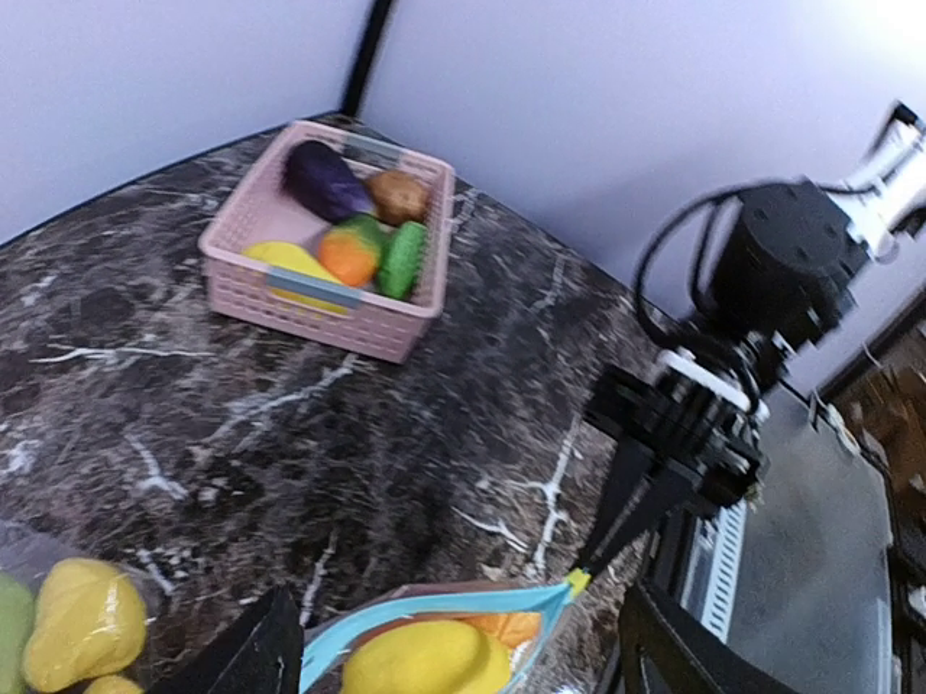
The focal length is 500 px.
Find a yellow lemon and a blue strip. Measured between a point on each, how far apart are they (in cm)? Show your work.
Yellow lemon: pixel (444, 657), depth ≈ 19.4 cm
Blue strip: pixel (287, 281), depth ≈ 37.4 cm
Offset in the image plane ≈ 22.9 cm
Depth offset = 37.4 − 19.4 = 18.0 cm
Straight-line distance = √(offset in the image plane² + depth offset²) = √(22.9² + 18.0²) = 29.1 cm
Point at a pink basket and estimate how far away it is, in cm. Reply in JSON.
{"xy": [378, 326], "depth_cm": 42.1}
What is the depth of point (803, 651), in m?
0.386
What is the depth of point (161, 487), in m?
0.310
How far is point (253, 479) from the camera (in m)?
0.344
